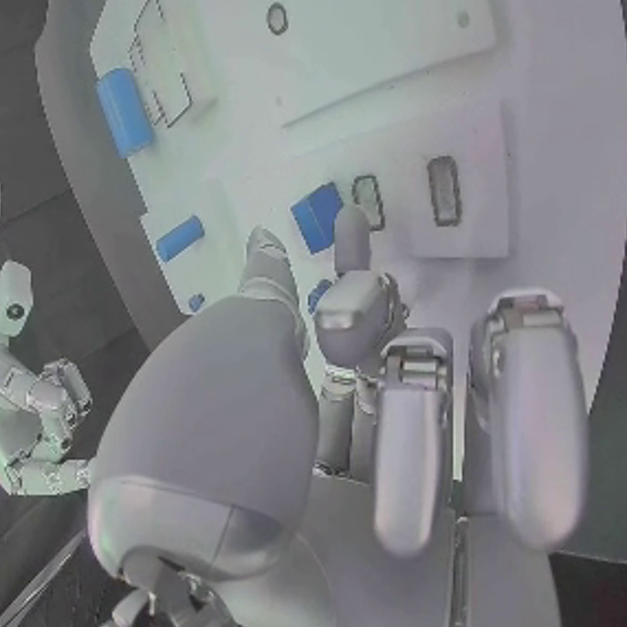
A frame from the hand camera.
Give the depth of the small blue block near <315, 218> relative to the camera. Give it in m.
~0.136 m.

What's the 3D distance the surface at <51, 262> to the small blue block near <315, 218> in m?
~1.170 m.

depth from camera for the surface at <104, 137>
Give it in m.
~0.297 m.

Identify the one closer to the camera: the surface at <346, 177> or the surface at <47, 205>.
The surface at <346, 177>.

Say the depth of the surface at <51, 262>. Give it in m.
~0.814 m.

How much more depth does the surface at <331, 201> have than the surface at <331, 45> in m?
~0.034 m.

